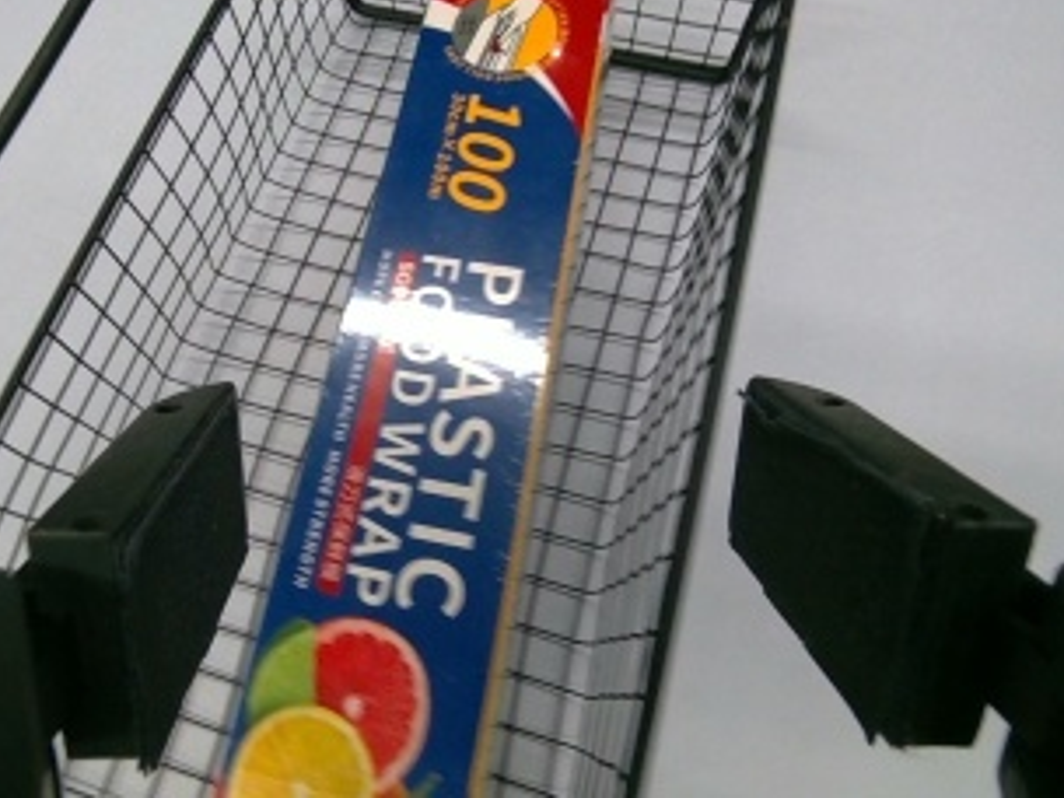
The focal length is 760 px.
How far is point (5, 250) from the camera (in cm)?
27.3
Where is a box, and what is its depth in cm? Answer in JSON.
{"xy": [369, 712], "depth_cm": 15.3}
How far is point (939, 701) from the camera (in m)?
0.066
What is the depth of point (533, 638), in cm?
20.8
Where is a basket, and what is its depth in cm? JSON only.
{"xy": [201, 292], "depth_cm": 25.9}
